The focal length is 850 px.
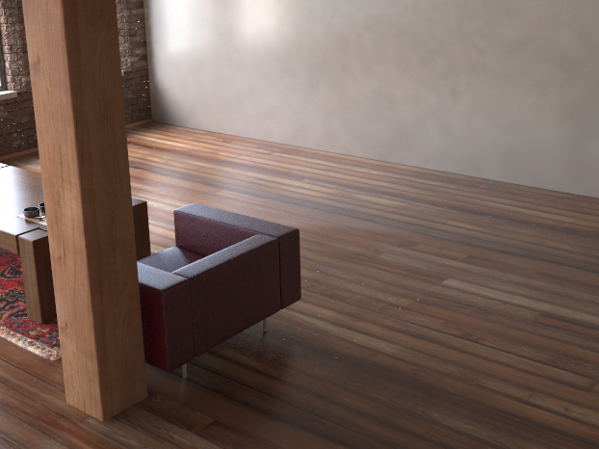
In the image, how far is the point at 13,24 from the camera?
28.4 ft

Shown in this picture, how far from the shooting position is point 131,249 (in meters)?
4.07

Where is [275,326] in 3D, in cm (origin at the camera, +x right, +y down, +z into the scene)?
(-14, 60, 509)

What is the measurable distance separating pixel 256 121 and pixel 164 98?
148cm

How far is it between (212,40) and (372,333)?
5355mm

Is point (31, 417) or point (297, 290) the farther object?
point (297, 290)

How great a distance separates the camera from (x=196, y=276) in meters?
4.31

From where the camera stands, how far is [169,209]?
717 cm

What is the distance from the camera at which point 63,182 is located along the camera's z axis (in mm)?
3821

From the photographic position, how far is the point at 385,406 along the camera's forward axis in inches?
168

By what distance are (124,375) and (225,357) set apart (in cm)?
70

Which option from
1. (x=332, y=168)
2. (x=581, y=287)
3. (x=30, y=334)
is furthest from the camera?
(x=332, y=168)

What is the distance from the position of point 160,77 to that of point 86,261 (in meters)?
6.55

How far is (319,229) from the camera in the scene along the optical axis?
6.62 meters

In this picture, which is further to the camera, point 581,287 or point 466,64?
point 466,64

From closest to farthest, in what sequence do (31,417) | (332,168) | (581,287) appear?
(31,417) < (581,287) < (332,168)

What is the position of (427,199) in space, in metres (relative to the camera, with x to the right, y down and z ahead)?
(1.07, -0.21, 7.25)

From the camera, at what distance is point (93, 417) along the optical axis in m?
4.20

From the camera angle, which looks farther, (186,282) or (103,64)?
(186,282)

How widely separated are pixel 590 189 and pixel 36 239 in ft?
15.0

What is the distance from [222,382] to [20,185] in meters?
2.47

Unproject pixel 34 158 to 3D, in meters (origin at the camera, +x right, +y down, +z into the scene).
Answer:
(-2.79, -0.69, 8.86)

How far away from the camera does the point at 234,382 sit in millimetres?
4487
